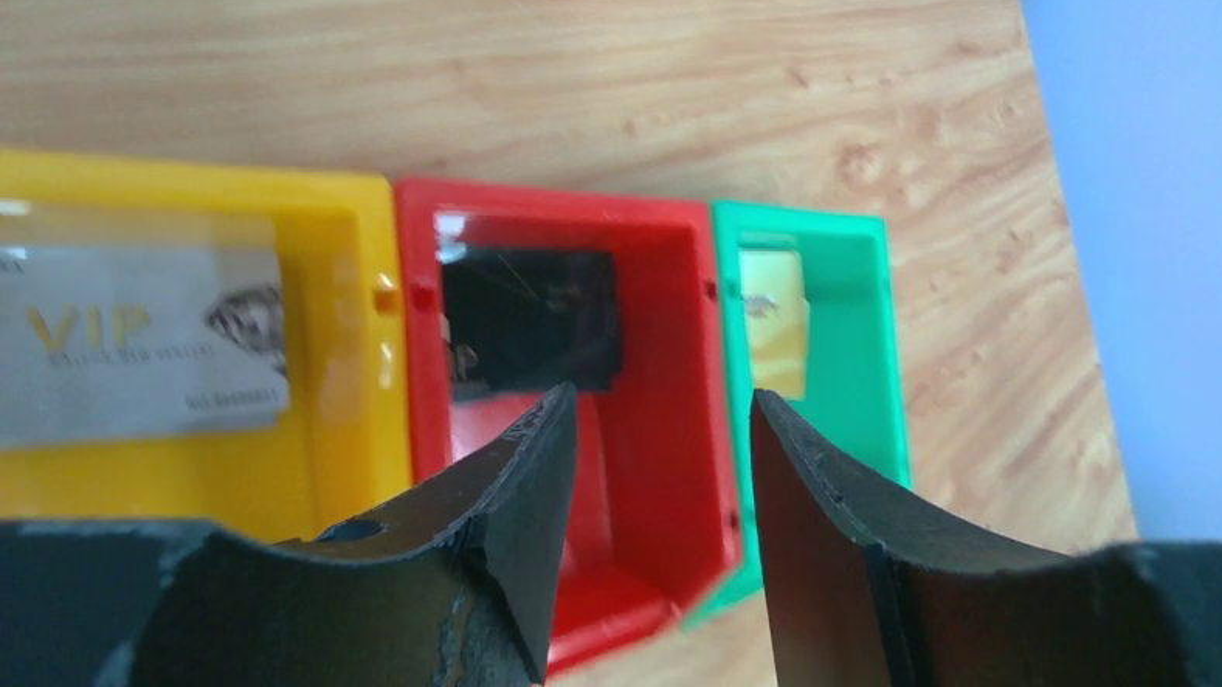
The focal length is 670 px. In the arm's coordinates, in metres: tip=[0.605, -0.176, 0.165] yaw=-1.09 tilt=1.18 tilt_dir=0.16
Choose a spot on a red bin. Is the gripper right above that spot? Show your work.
Red bin: pixel (655, 551)
Spot straight below the gripper: (463, 414)
Gap right in the picture ≈ 0.088 m
Gap up in the picture ≈ -0.056 m
Picture right, in the arm's axes = (cos(yaw), sin(yaw)) = (cos(-1.09), sin(-1.09)) = (0.462, -0.887)
Picture up, in the arm's axes = (-sin(yaw), cos(yaw)) = (0.887, 0.462)
Move = gap right × picture right + gap up × picture up = 0.088 × (0.462, -0.887) + (-0.056) × (0.887, 0.462) = (-0.009, -0.104) m
Goal = tip + move = (0.605, -0.176) + (-0.009, -0.104) = (0.596, -0.280) m
Length of the move = √((-0.009)² + (-0.104)²) = 0.104 m
Lined up (within 0.02 m)? 0.104 ≥ 0.02, so no
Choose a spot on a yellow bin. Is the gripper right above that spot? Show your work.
Yellow bin: pixel (281, 476)
Spot straight below the gripper: (463, 414)
Gap right in the picture ≈ -0.054 m
Gap up in the picture ≈ -0.023 m
Picture right, in the arm's axes = (cos(yaw), sin(yaw)) = (cos(-1.09), sin(-1.09)) = (0.462, -0.887)
Picture up, in the arm's axes = (-sin(yaw), cos(yaw)) = (0.887, 0.462)
Move = gap right × picture right + gap up × picture up = -0.054 × (0.462, -0.887) + (-0.023) × (0.887, 0.462) = (-0.045, 0.037) m
Goal = tip + move = (0.605, -0.176) + (-0.045, 0.037) = (0.560, -0.139) m
Length of the move = √((-0.045)² + 0.037²) = 0.058 m
Lined up (within 0.02 m)? 0.058 ≥ 0.02, so no
